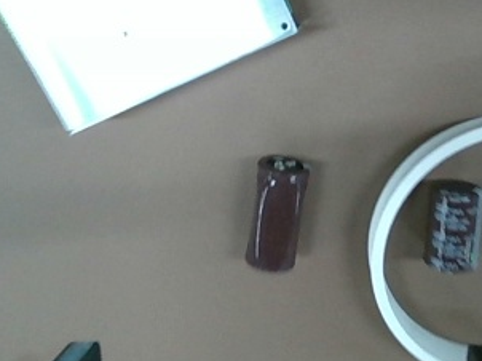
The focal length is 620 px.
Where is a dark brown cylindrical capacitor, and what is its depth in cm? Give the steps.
Pixel: (283, 176)
Endpoints: (270, 271), (285, 157)
Span in the image = √((285 − 270)² + (271 − 157)²) = 115 px
Actual span ≈ 6.6 cm
Distance = focal length × actual span / span in the image = 620 × 6.6 / 115 = 35.6 cm
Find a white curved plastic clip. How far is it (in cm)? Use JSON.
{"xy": [436, 352], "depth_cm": 37.5}
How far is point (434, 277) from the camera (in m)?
0.381
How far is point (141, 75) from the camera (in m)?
0.311
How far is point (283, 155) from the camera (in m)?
0.360
